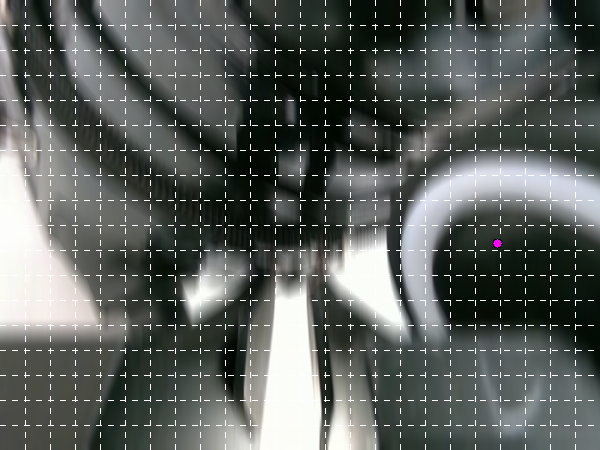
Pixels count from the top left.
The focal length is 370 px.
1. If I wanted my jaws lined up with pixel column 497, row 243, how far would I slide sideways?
The horizontal offset in the image from the tool tip to pixel column 497, row 243 is 1.4 in to the right.
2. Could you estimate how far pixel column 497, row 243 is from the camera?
From where the picture was taken, pixel column 497, row 243 is about 2.3 in away.
